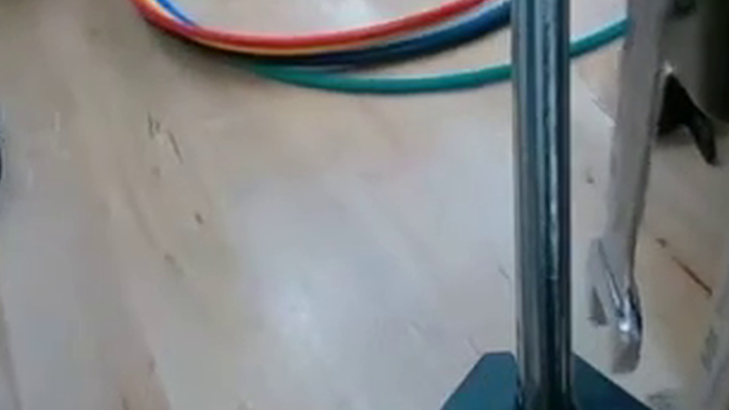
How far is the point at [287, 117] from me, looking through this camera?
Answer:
It's 31.2 cm away.
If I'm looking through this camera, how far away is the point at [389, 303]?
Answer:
The point at [389, 303] sits about 24.2 cm away.
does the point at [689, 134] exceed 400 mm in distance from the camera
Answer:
no
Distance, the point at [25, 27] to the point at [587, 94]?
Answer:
Approximately 28.2 cm.
